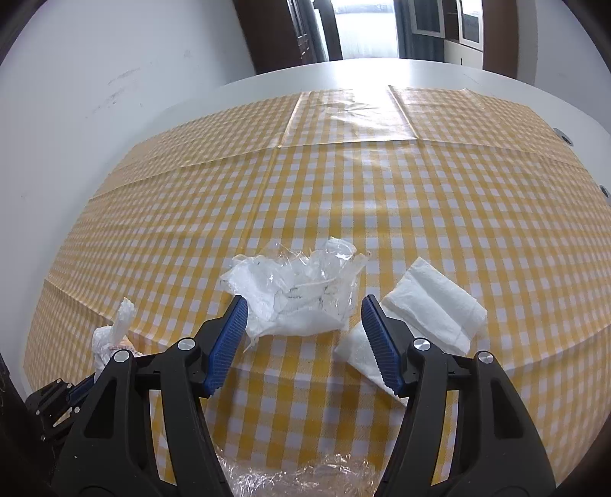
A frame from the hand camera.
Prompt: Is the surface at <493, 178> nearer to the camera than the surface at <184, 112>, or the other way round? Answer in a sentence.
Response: Comparing the surface at <184, 112> with the surface at <493, 178>, the nearer to the camera is the surface at <493, 178>.

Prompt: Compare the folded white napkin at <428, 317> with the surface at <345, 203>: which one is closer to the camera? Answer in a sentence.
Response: The nearer to the camera, of the folded white napkin at <428, 317> and the surface at <345, 203>, is the folded white napkin at <428, 317>.

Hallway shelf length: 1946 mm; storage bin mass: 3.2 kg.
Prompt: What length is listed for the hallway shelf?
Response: 1946 mm

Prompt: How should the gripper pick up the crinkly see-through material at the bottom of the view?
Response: Pinch a raised crease gently and lift slowly so that it doesn't tear or slip.

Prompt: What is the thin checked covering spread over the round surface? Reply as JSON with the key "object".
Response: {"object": "tablecloth"}

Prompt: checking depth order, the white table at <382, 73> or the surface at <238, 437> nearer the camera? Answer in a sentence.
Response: For the white table at <382, 73> versus the surface at <238, 437>, closer to the camera is the surface at <238, 437>.

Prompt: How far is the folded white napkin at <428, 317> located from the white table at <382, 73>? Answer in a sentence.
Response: From the folded white napkin at <428, 317> to the white table at <382, 73> it is 0.620 metres.

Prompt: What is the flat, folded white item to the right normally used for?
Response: Wiping hands, mouths or spills

